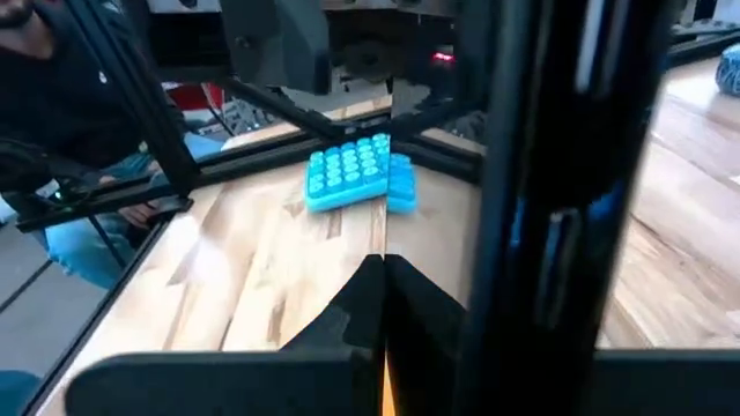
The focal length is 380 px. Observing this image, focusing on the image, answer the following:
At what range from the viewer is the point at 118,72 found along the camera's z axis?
438 mm

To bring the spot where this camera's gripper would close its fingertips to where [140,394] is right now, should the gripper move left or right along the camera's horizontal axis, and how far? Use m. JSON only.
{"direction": "left", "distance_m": 0.032}

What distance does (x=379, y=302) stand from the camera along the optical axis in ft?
0.243

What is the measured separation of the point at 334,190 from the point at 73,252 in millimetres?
922

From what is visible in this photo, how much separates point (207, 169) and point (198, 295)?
254 mm

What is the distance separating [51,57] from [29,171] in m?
0.748

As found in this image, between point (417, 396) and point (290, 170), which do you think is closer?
point (417, 396)

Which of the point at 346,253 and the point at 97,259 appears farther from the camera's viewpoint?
the point at 97,259

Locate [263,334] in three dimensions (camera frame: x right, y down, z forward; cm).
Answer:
(-7.8, 9.2, 27.4)

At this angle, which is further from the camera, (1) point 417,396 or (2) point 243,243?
(2) point 243,243

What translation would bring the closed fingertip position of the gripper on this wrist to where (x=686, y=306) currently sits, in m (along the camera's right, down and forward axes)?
(0.169, 0.036, 0.100)

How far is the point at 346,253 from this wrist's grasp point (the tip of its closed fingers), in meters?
0.220

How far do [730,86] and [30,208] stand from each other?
87.9 cm

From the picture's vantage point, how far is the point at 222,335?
283 millimetres

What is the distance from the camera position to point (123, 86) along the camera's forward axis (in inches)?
17.64

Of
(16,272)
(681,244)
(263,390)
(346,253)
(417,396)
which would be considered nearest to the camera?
(263,390)

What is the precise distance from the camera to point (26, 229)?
0.555 metres

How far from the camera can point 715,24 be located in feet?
1.603

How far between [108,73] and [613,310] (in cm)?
55.0

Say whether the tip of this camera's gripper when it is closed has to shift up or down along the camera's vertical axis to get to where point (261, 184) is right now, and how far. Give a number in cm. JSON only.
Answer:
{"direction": "up", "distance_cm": 5.1}

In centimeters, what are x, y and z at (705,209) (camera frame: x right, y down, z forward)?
(24.0, 0.0, 26.4)

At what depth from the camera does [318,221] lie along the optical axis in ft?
1.252

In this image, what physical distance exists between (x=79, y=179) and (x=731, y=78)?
848 millimetres

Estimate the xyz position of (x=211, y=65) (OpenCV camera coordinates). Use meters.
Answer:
(-0.067, -0.061, 0.158)

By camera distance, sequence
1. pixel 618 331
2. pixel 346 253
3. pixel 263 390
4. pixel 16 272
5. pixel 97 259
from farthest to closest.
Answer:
1. pixel 16 272
2. pixel 97 259
3. pixel 346 253
4. pixel 618 331
5. pixel 263 390

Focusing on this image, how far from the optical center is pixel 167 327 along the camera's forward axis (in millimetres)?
307

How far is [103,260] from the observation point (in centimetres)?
99.3
